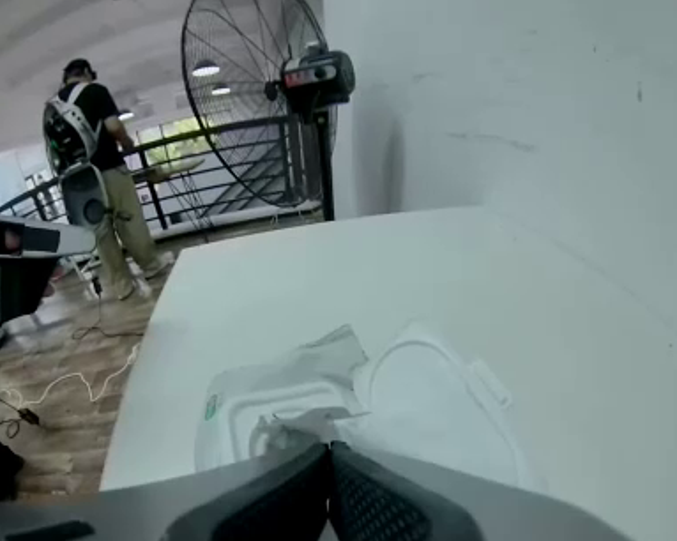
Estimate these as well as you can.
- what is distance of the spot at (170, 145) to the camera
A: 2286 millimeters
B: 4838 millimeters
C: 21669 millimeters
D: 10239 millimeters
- A
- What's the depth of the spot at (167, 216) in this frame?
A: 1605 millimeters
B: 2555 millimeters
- B
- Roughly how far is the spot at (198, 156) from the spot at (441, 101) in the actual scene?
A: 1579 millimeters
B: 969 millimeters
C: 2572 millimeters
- C
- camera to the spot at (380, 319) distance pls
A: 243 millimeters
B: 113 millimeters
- A
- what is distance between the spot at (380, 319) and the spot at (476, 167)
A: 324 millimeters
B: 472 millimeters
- B
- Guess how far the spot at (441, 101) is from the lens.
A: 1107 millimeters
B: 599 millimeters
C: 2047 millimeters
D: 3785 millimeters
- B
